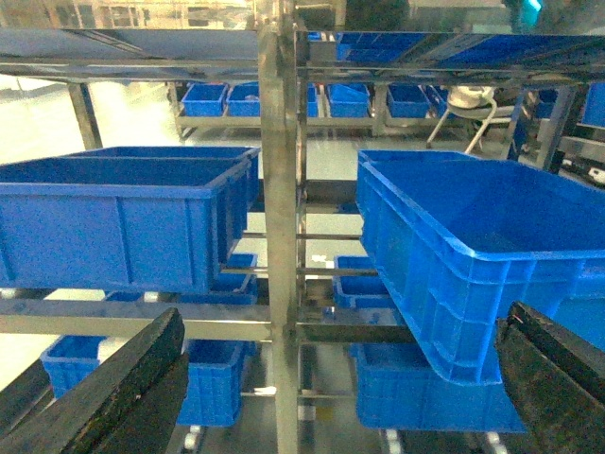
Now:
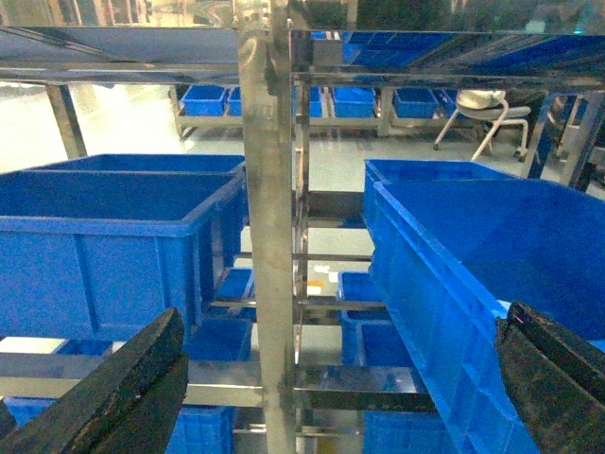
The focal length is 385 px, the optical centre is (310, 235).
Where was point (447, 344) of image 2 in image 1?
[418, 277]
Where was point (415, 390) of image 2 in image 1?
[396, 323]
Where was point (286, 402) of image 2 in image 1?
[291, 336]
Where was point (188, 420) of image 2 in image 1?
[202, 373]
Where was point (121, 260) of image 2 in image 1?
[154, 219]
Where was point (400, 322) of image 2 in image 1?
[385, 275]
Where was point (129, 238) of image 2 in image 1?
[161, 201]
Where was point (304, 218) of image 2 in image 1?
[302, 204]
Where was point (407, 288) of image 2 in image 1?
[390, 244]
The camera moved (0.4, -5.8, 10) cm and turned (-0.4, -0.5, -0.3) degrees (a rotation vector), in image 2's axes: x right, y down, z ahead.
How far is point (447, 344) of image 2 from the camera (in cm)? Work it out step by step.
Match in image 1: (418, 277)
Lens distortion: small
Corrected for the turn = (418, 277) rotated by (0.4, 0.5, 0.3) degrees = (421, 275)
Parallax in y = 275 - 344 = -69 px
Pixels from centre = 275 - 235 = 40 px
Depth = (focal length * move down - pixels from centre * move ahead) / parallax = (385 * (-5.8) - 40 * 10) / (-69) = (-2233 - 400) / (-69) = -2633 / (-69) = 38.2 cm
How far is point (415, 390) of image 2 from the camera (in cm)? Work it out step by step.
Match in image 1: (396, 323)
Lens distortion: small
Corrected for the turn = (396, 323) rotated by (0.4, 0.5, 0.3) degrees = (399, 321)
Parallax in y = 321 - 390 = -69 px
Pixels from centre = 321 - 235 = 86 px
Depth = (focal length * move down - pixels from centre * move ahead) / parallax = (385 * (-5.8) - 86 * 10) / (-69) = (-2233 - 860) / (-69) = -3093 / (-69) = 44.8 cm
